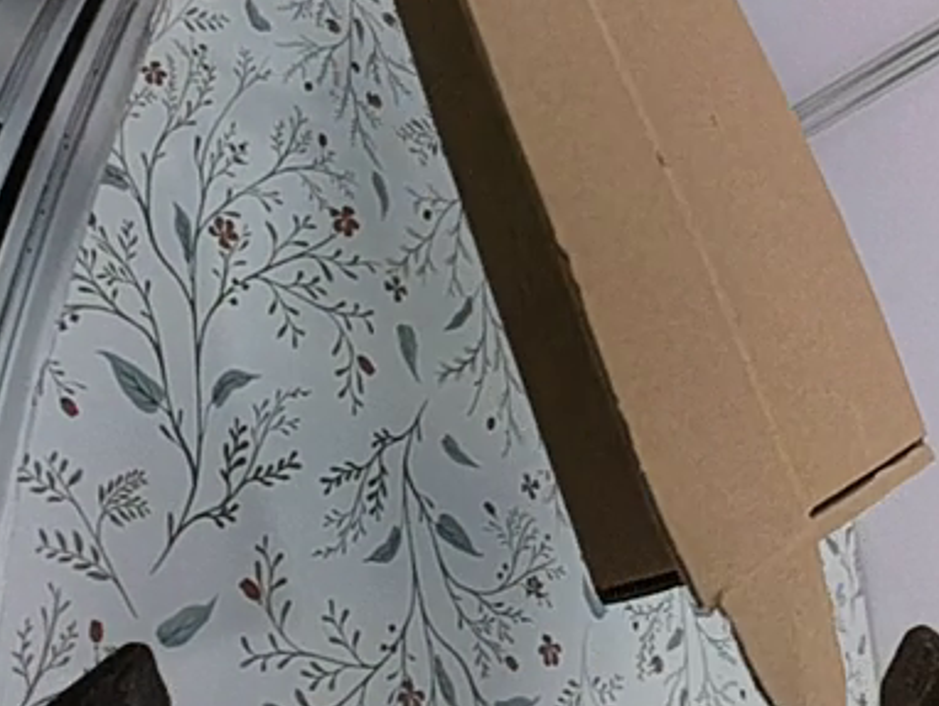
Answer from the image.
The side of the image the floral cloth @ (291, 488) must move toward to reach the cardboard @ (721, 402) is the right.
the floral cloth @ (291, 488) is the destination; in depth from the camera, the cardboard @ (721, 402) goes farther
